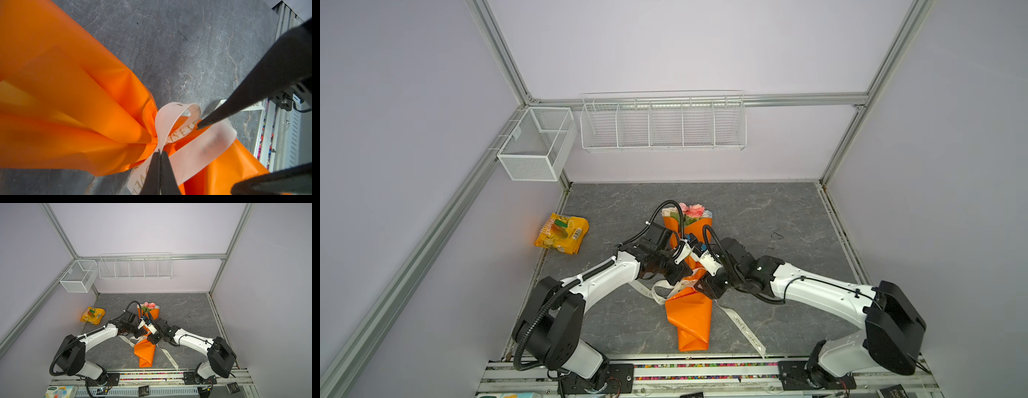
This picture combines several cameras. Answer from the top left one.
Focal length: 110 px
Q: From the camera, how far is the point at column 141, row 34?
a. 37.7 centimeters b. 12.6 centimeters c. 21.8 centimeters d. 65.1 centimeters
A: c
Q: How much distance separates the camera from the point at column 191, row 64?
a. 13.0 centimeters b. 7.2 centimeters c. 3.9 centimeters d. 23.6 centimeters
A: d
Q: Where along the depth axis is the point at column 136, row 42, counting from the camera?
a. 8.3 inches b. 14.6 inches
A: a
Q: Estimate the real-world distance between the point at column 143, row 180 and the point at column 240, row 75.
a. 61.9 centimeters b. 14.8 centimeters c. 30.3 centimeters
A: c
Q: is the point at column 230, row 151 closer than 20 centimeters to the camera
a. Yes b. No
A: a
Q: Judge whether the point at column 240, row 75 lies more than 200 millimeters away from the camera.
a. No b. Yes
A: b
